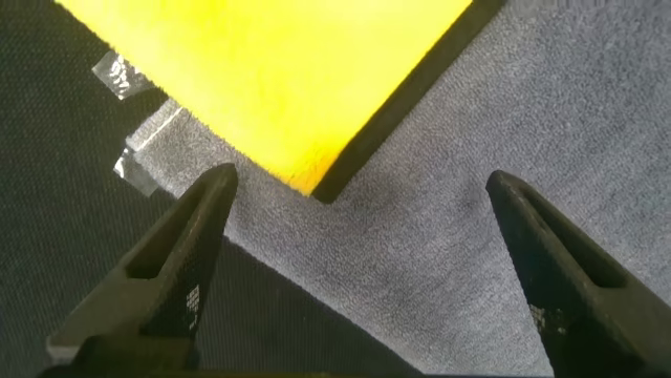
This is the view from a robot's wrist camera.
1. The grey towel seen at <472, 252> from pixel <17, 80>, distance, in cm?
Roughly 19.9cm in a straight line.
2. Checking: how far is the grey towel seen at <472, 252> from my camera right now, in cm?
The camera is 16.7cm from the grey towel seen at <472, 252>.
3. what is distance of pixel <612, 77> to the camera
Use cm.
Roughly 14.4cm.
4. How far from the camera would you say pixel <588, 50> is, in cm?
Depth: 13.9cm.
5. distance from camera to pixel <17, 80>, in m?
I'd estimate 0.120m.
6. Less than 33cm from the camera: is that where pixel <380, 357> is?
yes
